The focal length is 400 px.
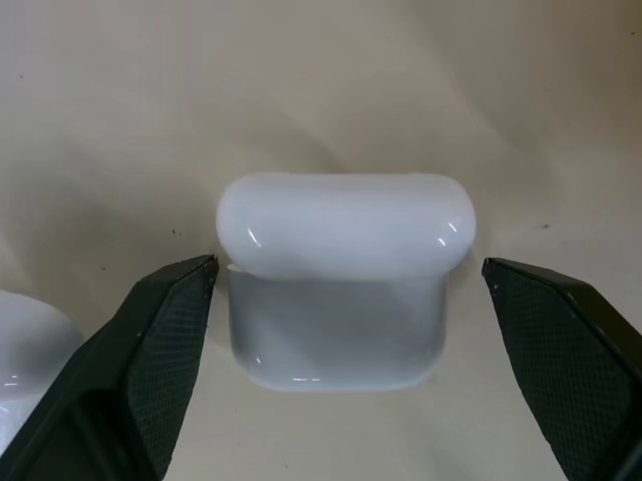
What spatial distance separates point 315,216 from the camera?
7.3 centimetres

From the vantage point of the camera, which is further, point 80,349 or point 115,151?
point 115,151

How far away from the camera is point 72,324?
8.6cm

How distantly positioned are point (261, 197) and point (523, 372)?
0.211 ft

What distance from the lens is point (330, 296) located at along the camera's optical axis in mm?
84

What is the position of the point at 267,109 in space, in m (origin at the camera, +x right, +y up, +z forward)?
(-0.012, 0.031, 0.093)

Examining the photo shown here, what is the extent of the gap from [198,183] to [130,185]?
1.6 centimetres

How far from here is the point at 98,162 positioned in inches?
3.70

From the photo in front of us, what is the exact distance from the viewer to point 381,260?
7.4 centimetres

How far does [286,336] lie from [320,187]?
1.35 inches

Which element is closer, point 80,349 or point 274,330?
point 80,349

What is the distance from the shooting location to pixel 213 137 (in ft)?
0.307

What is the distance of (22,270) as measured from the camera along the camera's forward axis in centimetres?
9.6

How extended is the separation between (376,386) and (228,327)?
0.135 ft

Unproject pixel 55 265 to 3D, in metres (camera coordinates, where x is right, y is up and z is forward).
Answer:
(-0.065, -0.006, 0.097)

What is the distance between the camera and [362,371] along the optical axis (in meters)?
0.089

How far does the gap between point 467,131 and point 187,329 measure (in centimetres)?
7.8

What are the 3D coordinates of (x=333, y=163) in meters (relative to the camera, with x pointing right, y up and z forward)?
(0.003, 0.019, 0.095)

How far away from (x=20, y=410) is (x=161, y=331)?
3.6 centimetres

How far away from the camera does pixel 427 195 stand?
75mm
